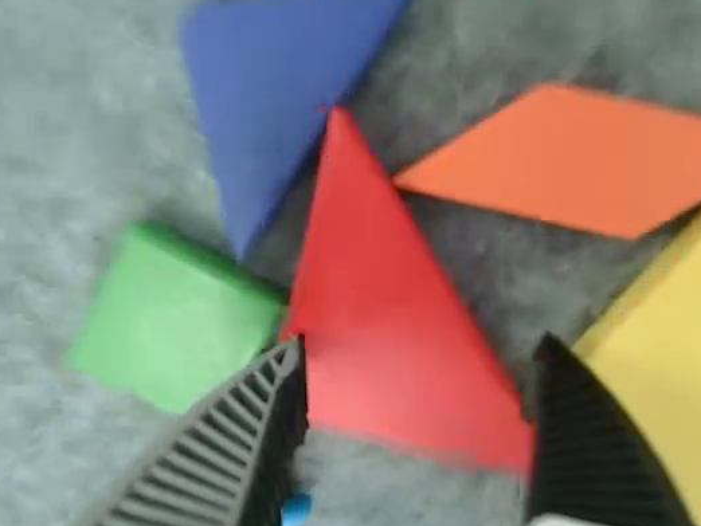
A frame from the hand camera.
Operator: Q: distance between the green square at pixel (169, 317) and the yellow triangle at pixel (698, 366)? Use inches. Leave out the unit.
Robot: 4.2
Operator: Q: distance between the orange parallelogram at pixel (591, 157) and point (269, 334)? Use inches. Leave out the unit.
Robot: 2.7
Operator: Q: distance between the red triangle at pixel (390, 332) and point (167, 388)? Use inches. Leave out the unit.
Robot: 1.8
Operator: Q: distance between the blue triangle at pixel (277, 71) and point (692, 3)? Use inches. Leave out the unit.
Robot: 3.0
Operator: Q: distance between point (435, 165) and point (563, 354)? Use inches. Leave out the unit.
Robot: 1.6
Operator: Q: distance between point (161, 128) and point (155, 314)? Use inches. Leave out the unit.
Robot: 1.5
Operator: Quick sanity check: point (161, 128) more than 2.1 inches out from the camera? Return a boolean.
Robot: True
